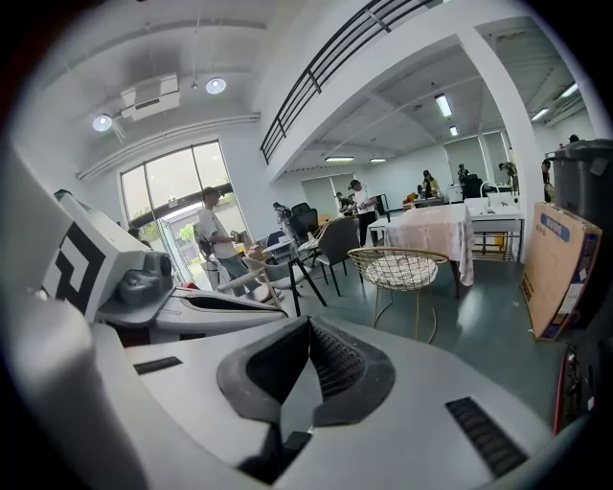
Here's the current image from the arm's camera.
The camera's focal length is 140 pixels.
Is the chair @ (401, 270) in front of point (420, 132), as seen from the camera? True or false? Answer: True
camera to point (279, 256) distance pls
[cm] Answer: Approx. 234 centimeters
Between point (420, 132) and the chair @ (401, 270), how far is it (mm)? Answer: Approx. 5229 millimeters
